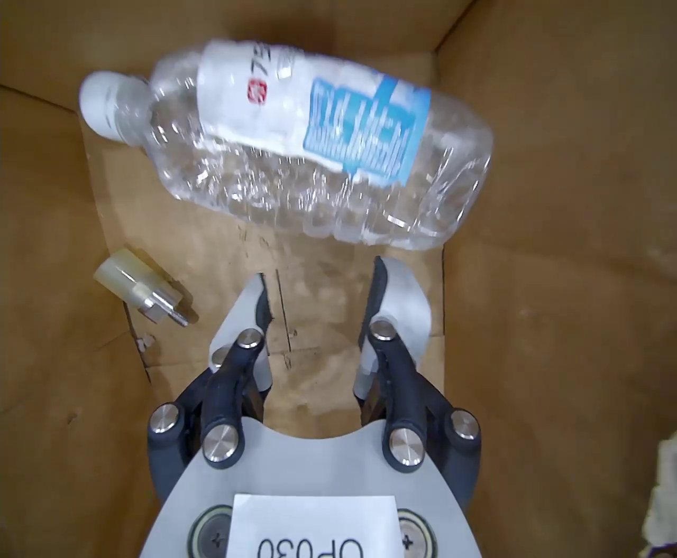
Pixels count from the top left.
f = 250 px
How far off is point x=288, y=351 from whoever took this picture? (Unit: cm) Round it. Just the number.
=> 18
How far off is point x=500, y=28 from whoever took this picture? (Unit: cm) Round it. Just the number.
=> 8
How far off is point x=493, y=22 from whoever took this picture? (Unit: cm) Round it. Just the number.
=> 9
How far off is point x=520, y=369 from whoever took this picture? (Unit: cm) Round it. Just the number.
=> 10
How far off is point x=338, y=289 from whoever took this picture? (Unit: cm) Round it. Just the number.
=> 17
